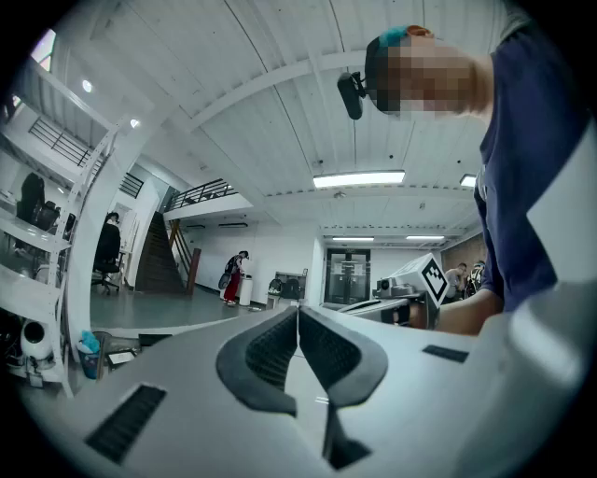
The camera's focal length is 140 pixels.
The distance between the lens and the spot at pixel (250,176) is 2.43 m.
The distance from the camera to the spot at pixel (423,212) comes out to 2.73 m.
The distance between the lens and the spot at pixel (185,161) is 5.51 m.
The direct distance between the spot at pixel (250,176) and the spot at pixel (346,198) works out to 1.95 m.
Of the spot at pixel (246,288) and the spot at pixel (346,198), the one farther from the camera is the spot at pixel (246,288).
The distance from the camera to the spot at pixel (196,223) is 4.97 m.
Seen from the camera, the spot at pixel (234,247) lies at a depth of 4.44 m.
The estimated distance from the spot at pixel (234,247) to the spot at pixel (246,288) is 1.59 m.
